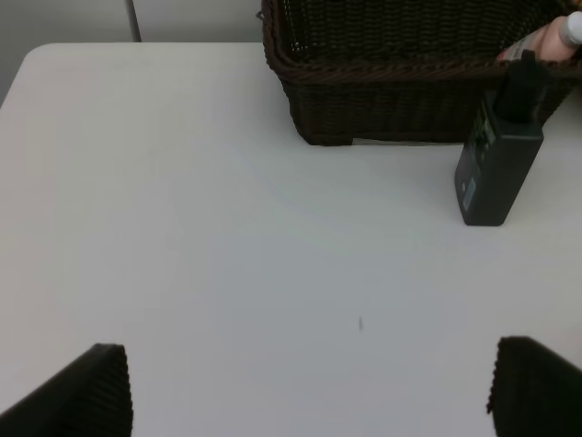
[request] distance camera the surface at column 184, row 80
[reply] 60.0 cm.
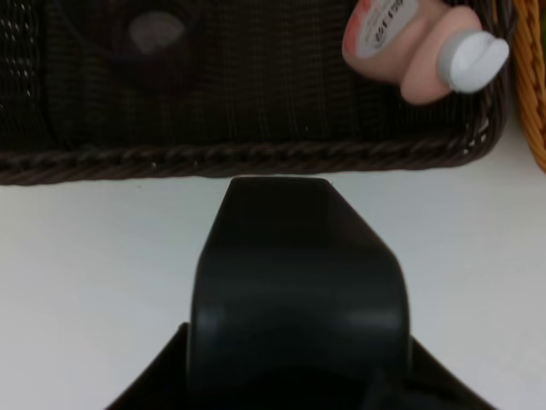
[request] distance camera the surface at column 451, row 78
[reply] 24.2 cm.
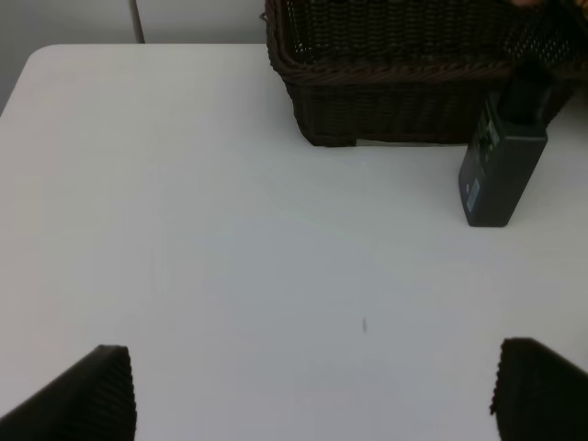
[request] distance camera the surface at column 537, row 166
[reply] 52.9 cm.
